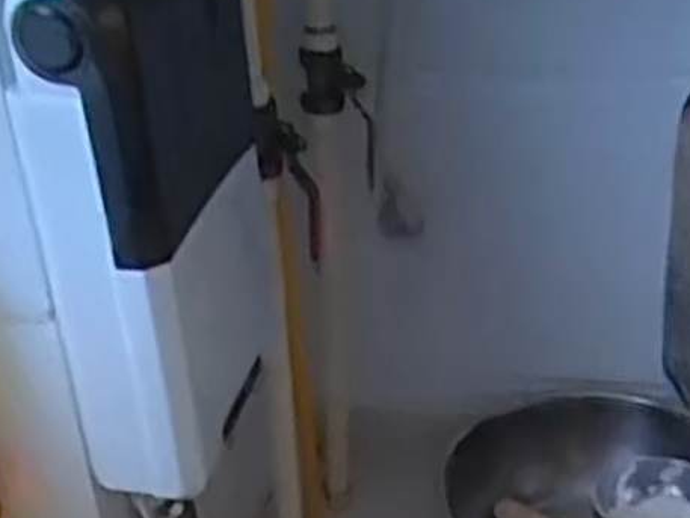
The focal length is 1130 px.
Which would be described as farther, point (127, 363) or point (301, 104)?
point (301, 104)

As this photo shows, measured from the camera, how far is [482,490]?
3.431 feet

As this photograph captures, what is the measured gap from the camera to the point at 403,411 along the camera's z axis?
3.695 feet

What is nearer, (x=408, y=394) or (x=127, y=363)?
(x=127, y=363)

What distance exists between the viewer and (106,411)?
63.3cm

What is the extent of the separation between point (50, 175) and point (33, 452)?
0.192 meters

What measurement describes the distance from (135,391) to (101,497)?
0.325 feet

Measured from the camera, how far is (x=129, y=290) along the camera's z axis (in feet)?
1.915

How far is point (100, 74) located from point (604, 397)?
2.208 ft

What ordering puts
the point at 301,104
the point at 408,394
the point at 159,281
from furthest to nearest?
the point at 408,394
the point at 301,104
the point at 159,281

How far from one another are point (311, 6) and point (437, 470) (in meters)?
0.485

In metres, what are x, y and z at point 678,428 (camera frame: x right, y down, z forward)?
(0.317, 0.160, 1.047)

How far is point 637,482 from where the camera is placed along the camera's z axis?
1.029m

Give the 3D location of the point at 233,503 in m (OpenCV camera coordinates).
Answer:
(-0.091, 0.200, 0.917)

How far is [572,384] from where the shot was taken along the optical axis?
3.542ft

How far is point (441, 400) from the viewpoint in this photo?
44.48 inches

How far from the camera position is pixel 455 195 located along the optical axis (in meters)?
1.256

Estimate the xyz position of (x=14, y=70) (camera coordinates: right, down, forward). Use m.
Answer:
(-0.154, -0.087, 0.550)

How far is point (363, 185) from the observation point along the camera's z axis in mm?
1045

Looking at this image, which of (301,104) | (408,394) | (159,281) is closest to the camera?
(159,281)

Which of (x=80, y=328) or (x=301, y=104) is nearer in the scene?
(x=80, y=328)

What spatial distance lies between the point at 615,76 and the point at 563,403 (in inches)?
12.26

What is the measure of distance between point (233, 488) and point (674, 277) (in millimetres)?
444
